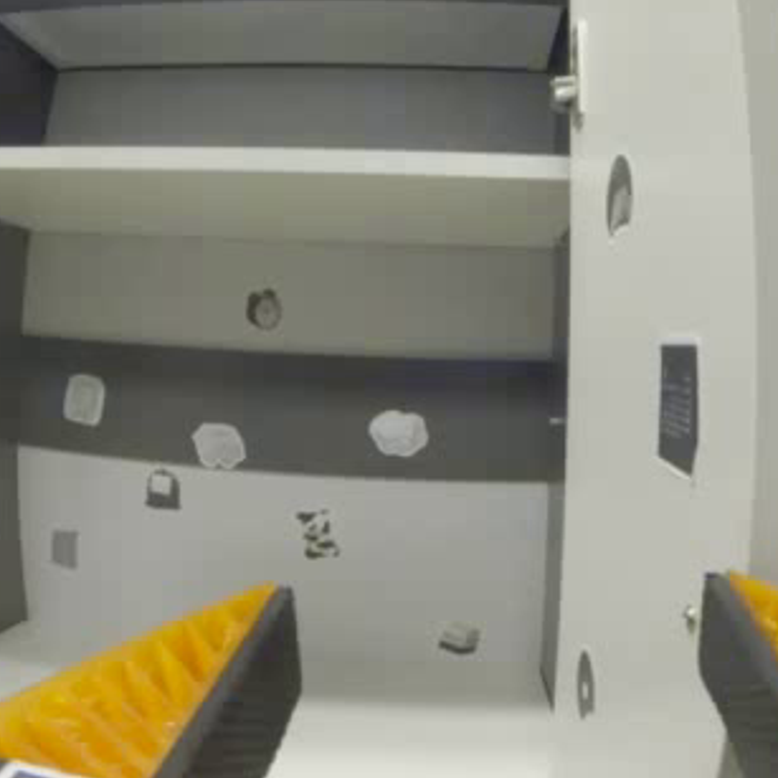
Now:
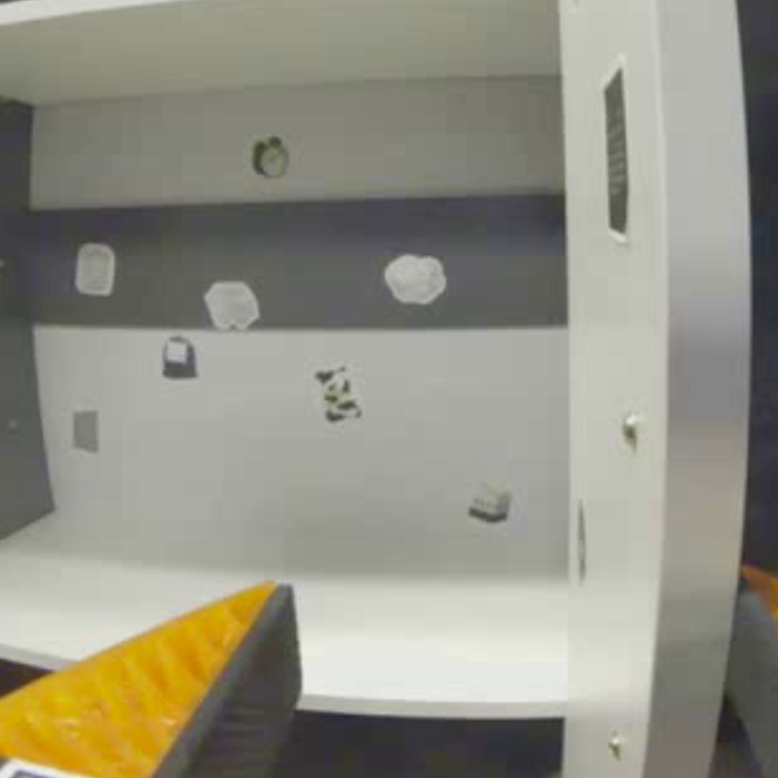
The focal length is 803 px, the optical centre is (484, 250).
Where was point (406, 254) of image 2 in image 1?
[392, 410]
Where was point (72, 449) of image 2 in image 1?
[50, 565]
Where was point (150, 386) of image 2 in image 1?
[133, 513]
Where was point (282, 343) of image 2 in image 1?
[266, 483]
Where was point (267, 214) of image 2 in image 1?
[258, 362]
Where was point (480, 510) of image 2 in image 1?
[449, 643]
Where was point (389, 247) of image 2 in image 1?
[375, 402]
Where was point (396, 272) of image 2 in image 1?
[381, 426]
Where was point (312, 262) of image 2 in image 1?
[300, 411]
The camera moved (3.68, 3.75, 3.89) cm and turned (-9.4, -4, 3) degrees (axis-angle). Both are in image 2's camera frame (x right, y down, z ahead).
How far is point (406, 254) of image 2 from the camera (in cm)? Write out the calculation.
Match in image 1: (392, 410)
Lens distortion: too large to triangulate
Estimated depth ≈ 68.4 cm
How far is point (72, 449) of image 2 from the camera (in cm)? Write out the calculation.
Match in image 1: (50, 565)
Lens distortion: too large to triangulate
Estimated depth ≈ 69.2 cm
